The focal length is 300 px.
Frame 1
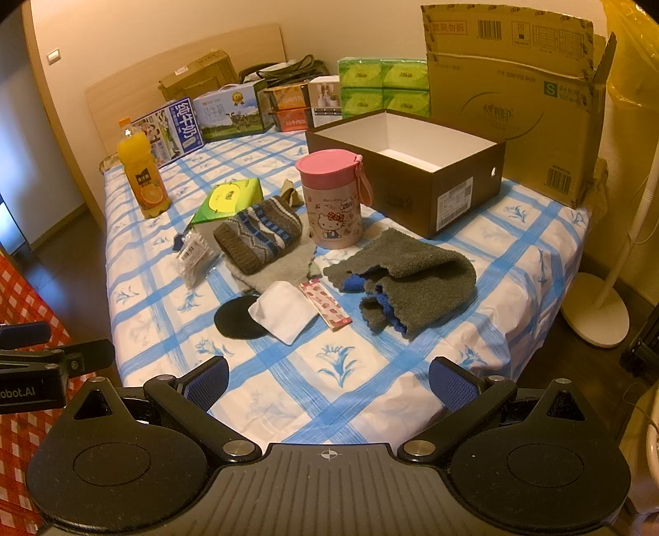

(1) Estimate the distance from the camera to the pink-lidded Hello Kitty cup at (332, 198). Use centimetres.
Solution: ~43.6 centimetres
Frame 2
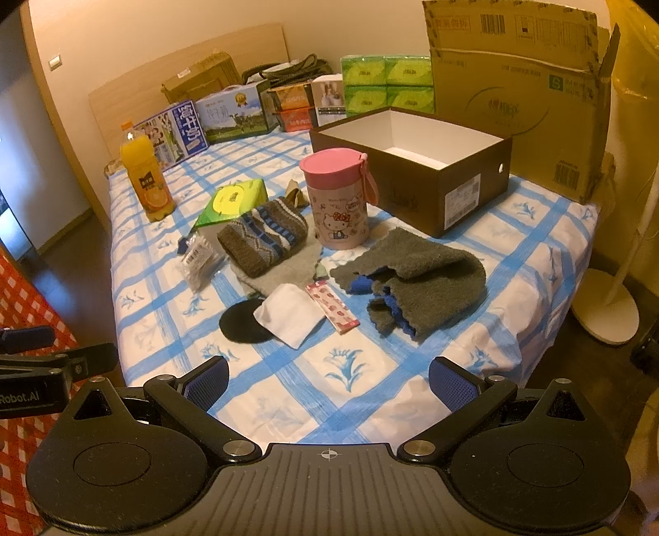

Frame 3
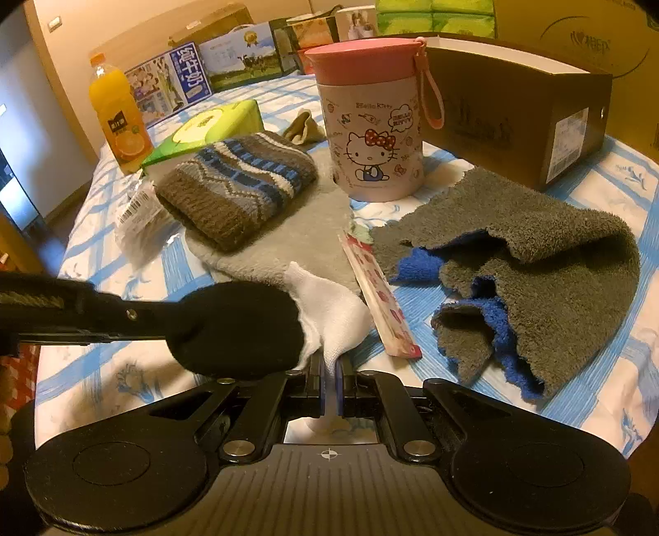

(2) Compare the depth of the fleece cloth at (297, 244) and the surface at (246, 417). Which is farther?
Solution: The fleece cloth at (297, 244)
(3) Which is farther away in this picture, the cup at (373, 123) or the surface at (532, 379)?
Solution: The cup at (373, 123)
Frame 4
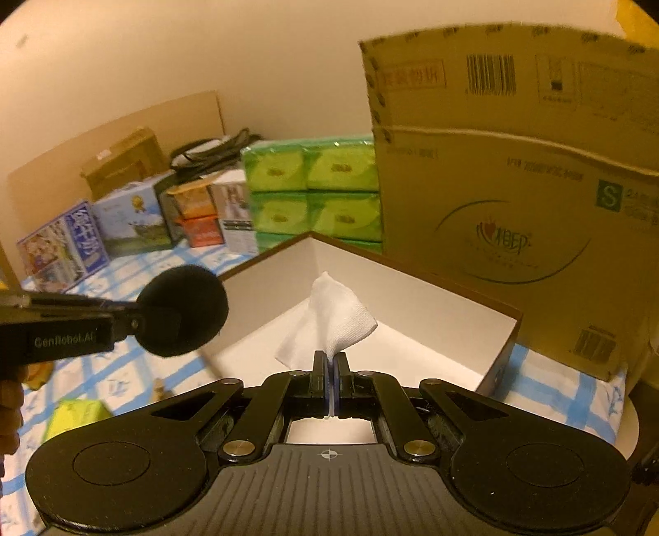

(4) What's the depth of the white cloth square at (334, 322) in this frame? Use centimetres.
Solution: ~14.6 centimetres
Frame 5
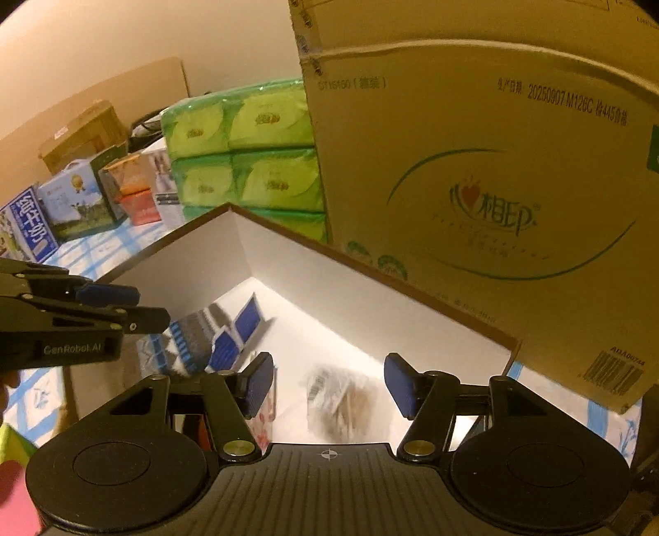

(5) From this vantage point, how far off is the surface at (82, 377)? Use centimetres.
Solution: ~20.5 centimetres
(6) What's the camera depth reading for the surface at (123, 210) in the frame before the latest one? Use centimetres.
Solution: ~77.0 centimetres
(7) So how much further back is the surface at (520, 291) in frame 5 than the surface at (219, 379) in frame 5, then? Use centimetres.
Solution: ~13.0 centimetres
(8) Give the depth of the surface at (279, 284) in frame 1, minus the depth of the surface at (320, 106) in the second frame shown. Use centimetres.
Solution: -45.6 centimetres
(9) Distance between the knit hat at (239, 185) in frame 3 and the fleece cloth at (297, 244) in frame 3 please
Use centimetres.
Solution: ~6.5 centimetres
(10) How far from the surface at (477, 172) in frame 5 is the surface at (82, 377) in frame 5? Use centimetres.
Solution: ~36.9 centimetres
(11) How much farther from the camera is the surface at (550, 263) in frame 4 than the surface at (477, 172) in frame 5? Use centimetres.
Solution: 9.2 centimetres
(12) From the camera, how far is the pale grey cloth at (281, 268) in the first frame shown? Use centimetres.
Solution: ~45.1 centimetres
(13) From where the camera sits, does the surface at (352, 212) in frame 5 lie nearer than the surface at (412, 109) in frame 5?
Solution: No
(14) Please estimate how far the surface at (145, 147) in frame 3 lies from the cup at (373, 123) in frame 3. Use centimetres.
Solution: ~52.6 centimetres
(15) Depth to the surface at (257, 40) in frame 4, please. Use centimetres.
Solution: ~111.6 centimetres
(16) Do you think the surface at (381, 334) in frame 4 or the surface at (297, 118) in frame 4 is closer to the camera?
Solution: The surface at (381, 334) in frame 4
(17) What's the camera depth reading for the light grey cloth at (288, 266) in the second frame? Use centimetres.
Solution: ~44.9 centimetres
